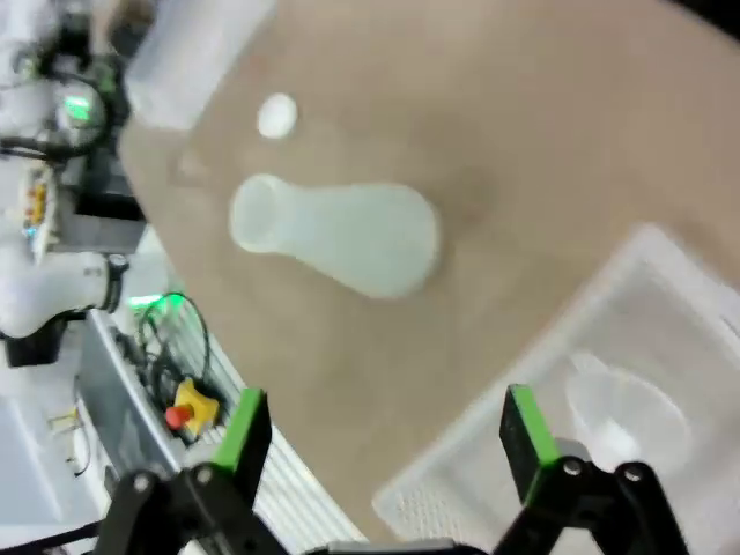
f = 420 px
need distance the spot at pixel column 291, row 361 to the spot at pixel column 509, row 51
Answer in inches. Return JSON.
Answer:
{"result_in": 15.2}
Calculate the distance from the spot at pixel column 460, row 515 to the spot at pixel column 245, row 345. Answer in inches. Return JSON.
Answer:
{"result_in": 12.3}
Tell me by how much the spot at pixel column 291, row 361 is farther from the camera than the spot at pixel column 642, row 338. Answer in inches. Return JSON.
Answer:
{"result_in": 7.1}
